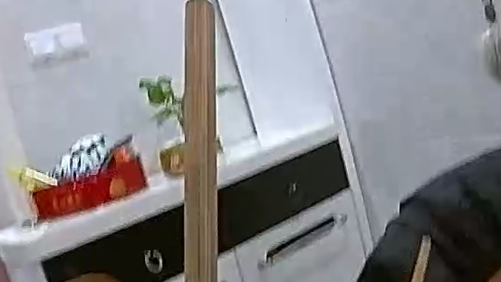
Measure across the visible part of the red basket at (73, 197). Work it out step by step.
Real size ≈ 26.4 cm
Opposite edges: (35, 209), (144, 173)
Size in the image = √((144 − 35)² + (209 − 173)²) = 115 px
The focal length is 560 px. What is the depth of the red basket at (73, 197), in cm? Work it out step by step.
Depth = focal length × real size / size in the image = 560 × 26.4 / 115 = 128.6 cm
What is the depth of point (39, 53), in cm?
140.5
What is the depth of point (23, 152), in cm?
136.6
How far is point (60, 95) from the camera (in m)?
1.433
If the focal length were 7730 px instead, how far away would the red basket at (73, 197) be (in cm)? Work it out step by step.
Depth = focal length × real size / size in the image = 7730 × 26.4 / 115 = 1774.5 cm
